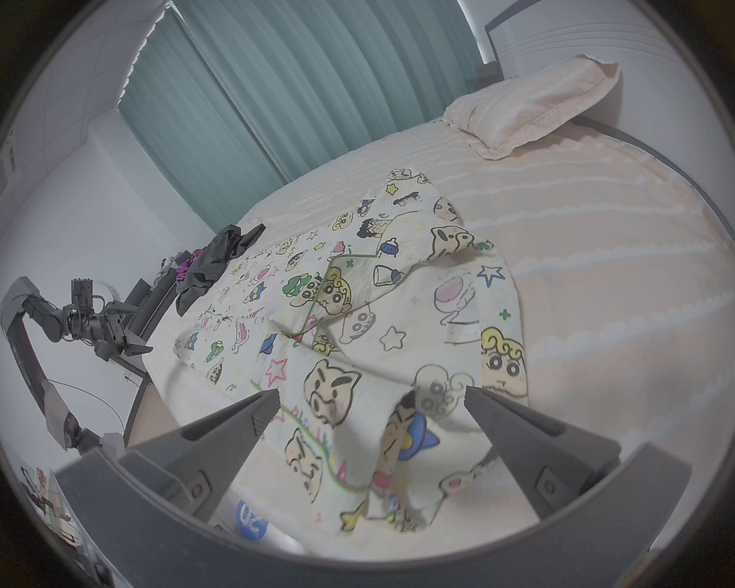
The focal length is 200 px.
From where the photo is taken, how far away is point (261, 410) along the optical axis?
0.073m

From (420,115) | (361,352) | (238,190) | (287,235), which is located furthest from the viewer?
(238,190)

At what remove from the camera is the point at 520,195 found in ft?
0.680

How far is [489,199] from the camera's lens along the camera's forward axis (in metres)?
0.227

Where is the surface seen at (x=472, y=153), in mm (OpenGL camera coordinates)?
(227, 304, -340)

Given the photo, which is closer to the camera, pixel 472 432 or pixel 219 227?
pixel 472 432

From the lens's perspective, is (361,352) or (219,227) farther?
(219,227)

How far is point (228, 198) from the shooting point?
5.759 ft

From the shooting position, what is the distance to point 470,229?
8.16 inches

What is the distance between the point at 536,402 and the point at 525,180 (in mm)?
302

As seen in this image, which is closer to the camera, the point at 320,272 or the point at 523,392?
the point at 523,392

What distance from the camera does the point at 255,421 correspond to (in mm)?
67

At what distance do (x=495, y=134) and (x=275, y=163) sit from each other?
1.763 meters

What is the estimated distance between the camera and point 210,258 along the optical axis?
0.587m

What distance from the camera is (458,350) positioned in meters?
0.131

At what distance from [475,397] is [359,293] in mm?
148

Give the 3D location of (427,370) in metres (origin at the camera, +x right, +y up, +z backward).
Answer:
(0.043, -0.055, -0.135)

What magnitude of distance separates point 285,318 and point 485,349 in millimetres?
214

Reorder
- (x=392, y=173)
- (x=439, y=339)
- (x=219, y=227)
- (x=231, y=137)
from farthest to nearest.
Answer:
(x=219, y=227) → (x=231, y=137) → (x=392, y=173) → (x=439, y=339)

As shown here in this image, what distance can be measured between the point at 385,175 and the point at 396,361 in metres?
0.456

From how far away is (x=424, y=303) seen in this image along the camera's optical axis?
16.9 cm

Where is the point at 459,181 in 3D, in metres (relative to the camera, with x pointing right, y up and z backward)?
(0.153, 0.189, -0.285)

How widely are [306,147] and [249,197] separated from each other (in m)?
0.847
